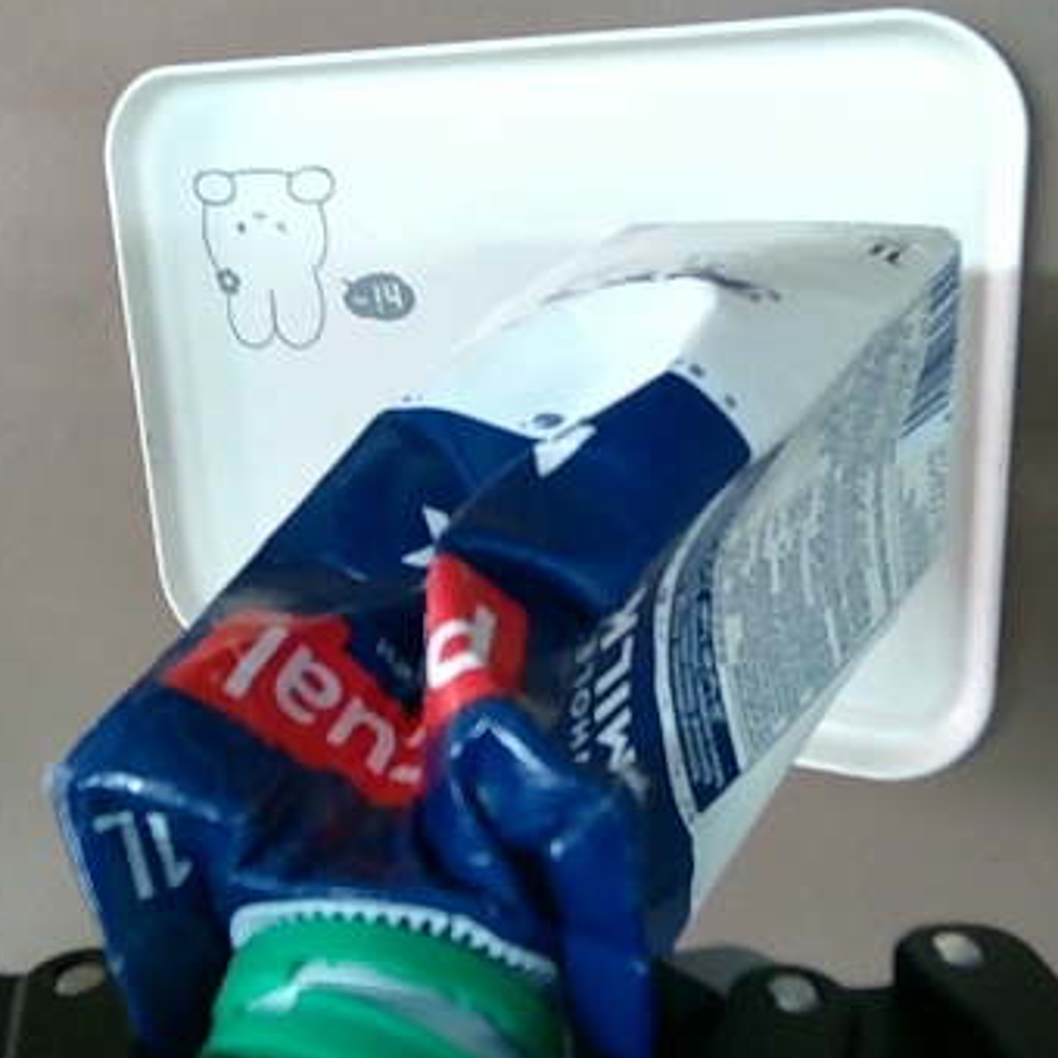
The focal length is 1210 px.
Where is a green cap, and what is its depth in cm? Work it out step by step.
Location: (378, 1053)
Opposite edges: (203, 1051), (561, 1051)
Size in the image = 561 − 203 = 358 px
True size ≈ 2.7 cm
Distance from the camera = focal length × true size / size in the image = 1210 × 2.7 / 358 = 9.1 cm
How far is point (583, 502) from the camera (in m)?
0.114
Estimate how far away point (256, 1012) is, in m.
0.088
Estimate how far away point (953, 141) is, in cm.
31.7
